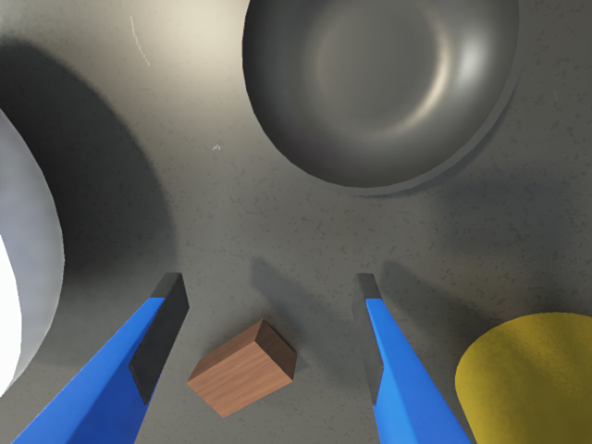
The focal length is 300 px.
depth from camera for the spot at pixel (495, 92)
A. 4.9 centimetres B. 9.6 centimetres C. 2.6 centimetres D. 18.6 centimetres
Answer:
B
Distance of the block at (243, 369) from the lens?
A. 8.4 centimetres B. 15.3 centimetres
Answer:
B
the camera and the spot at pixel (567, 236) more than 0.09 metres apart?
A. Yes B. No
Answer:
A
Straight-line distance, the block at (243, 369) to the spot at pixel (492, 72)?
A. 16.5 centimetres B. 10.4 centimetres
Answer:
A
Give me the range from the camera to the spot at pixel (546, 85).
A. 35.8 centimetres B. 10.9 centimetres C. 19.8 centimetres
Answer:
B
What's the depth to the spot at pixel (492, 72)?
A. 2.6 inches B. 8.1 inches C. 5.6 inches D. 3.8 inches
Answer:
D
